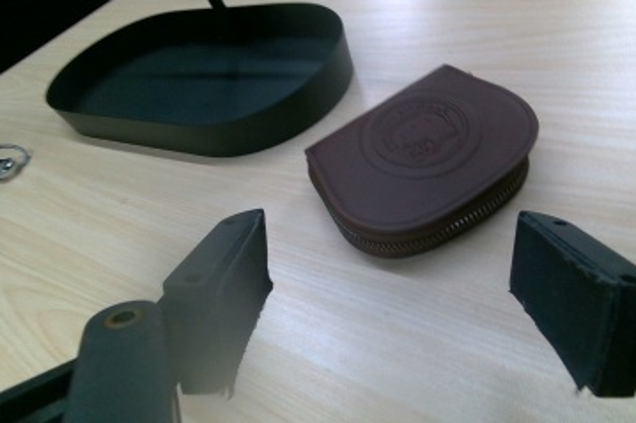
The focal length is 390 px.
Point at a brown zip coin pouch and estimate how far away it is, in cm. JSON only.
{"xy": [420, 169], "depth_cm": 17.8}
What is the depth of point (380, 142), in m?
0.194
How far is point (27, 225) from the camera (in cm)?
27.0
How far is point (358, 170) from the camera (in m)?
0.187
